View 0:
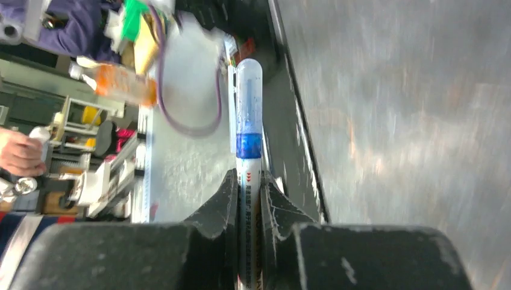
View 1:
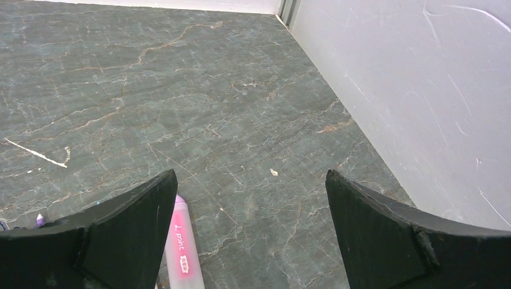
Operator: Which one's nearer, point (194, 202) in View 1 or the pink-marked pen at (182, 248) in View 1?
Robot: pink-marked pen at (182, 248) in View 1
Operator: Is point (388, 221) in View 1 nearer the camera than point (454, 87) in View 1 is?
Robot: yes
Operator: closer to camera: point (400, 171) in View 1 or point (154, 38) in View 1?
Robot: point (400, 171) in View 1
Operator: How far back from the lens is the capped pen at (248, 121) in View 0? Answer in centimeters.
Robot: 10.7
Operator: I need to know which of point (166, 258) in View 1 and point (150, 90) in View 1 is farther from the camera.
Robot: point (150, 90) in View 1
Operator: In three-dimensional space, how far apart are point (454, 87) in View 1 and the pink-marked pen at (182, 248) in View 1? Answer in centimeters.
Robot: 30.9
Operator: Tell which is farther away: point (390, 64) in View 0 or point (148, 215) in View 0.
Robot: point (148, 215) in View 0
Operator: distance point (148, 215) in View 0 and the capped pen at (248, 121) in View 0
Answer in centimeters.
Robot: 57.6
